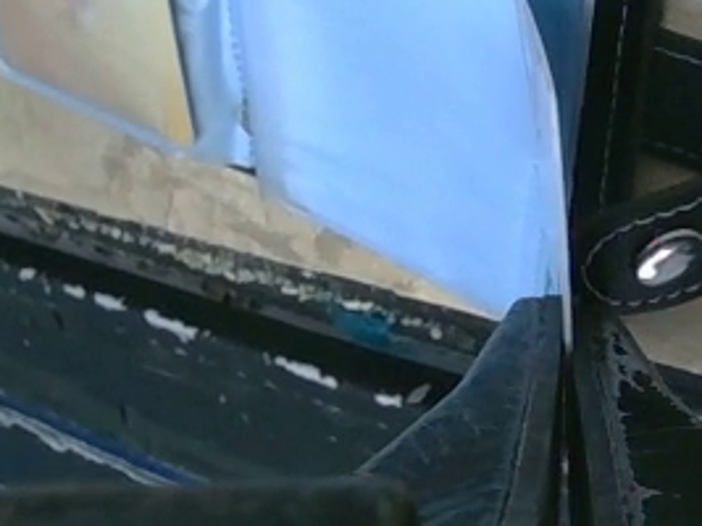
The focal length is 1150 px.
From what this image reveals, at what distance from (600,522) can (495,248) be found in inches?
4.60

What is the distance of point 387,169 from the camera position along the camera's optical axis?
7.86 inches

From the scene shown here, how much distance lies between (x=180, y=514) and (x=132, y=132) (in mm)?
211

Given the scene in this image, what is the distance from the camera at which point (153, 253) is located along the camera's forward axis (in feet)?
0.960

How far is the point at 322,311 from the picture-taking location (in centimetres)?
26.0

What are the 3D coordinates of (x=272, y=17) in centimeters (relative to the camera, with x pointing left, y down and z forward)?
(1.3, -4.2, 19.7)

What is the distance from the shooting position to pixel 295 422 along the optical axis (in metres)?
0.284

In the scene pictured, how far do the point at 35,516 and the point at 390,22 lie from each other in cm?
14.9

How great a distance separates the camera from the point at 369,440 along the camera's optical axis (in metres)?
0.267

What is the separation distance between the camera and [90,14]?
0.738 feet

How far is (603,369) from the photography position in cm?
11.2

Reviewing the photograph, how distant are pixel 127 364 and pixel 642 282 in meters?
0.206

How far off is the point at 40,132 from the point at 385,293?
101mm

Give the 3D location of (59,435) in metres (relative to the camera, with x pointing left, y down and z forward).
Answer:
(0.085, 0.050, 0.374)

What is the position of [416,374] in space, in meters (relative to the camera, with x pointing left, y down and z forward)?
(-0.015, 0.023, 0.248)

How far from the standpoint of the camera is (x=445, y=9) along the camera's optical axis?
0.169 metres

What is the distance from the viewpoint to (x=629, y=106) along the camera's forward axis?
0.523 feet
